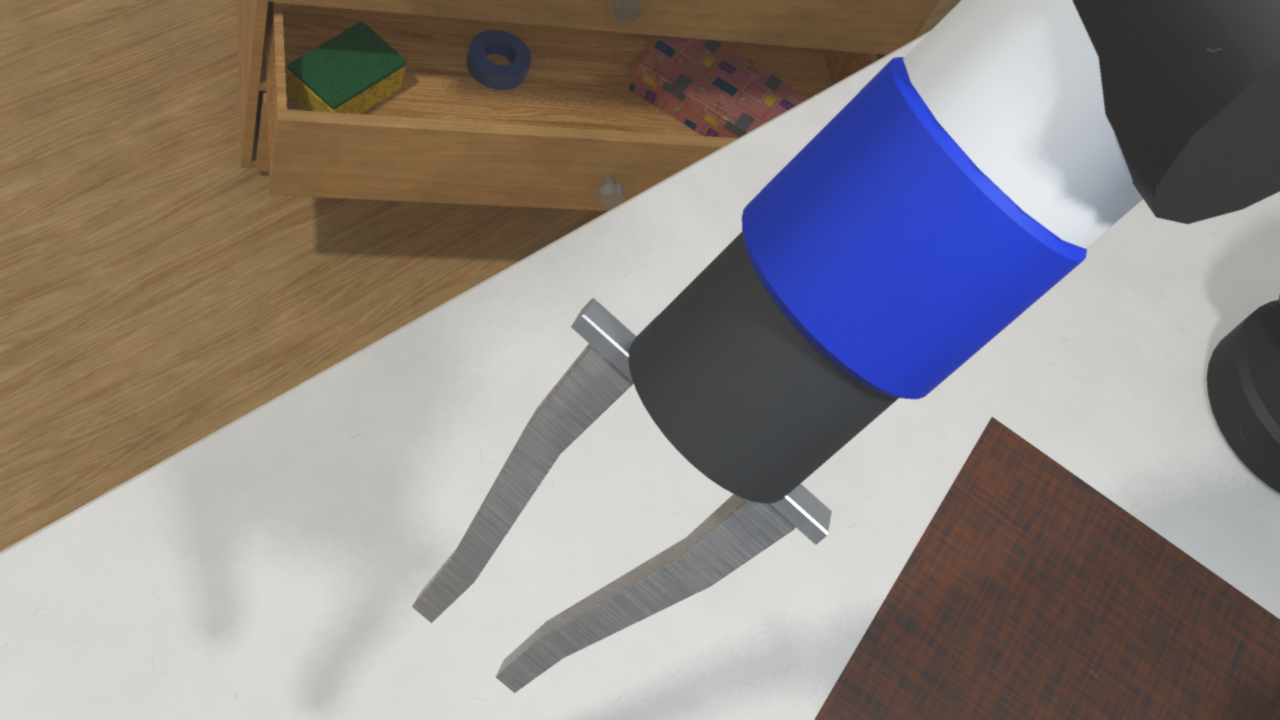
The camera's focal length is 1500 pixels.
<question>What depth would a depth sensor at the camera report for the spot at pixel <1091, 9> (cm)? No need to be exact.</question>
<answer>35 cm</answer>
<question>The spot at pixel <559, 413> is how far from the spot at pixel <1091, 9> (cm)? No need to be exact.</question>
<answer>19 cm</answer>
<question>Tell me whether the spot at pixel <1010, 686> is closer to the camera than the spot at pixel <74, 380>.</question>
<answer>yes</answer>
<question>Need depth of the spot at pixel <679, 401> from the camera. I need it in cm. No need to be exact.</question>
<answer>41 cm</answer>
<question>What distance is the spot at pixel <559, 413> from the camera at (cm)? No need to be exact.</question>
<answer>45 cm</answer>
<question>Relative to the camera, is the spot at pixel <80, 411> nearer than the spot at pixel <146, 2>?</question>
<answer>yes</answer>
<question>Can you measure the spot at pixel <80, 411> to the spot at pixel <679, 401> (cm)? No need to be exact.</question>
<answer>106 cm</answer>
